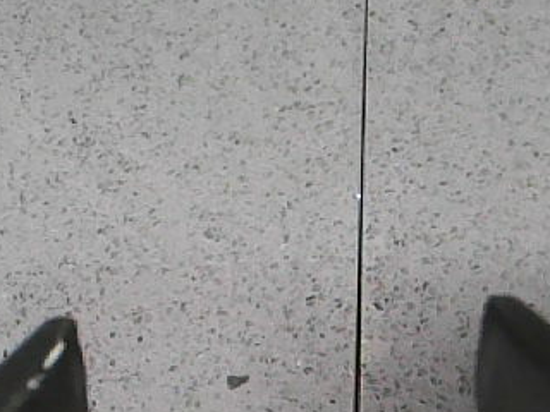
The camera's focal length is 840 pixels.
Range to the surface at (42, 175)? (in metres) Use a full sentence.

Along the camera's viewing axis, the surface at (42, 175) is 0.335 m out.

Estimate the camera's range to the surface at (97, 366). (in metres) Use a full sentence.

The surface at (97, 366) lies at roughly 0.304 m from the camera.

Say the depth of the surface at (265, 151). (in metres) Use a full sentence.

The distance between the lens and the surface at (265, 151) is 0.326 m.

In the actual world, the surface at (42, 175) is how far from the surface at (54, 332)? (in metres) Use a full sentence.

The distance from the surface at (42, 175) to the surface at (54, 332) is 0.237 m.

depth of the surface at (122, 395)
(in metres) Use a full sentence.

From the lens, the surface at (122, 395) is about 0.300 m away.

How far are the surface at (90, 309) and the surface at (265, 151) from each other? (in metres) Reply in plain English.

Straight-line distance, the surface at (90, 309) to the surface at (265, 151): 0.087 m.

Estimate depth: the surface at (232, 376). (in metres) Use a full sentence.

The depth of the surface at (232, 376) is 0.297 m.

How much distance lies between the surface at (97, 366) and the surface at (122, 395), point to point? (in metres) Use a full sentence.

The surface at (122, 395) lies at a distance from the surface at (97, 366) of about 0.014 m.

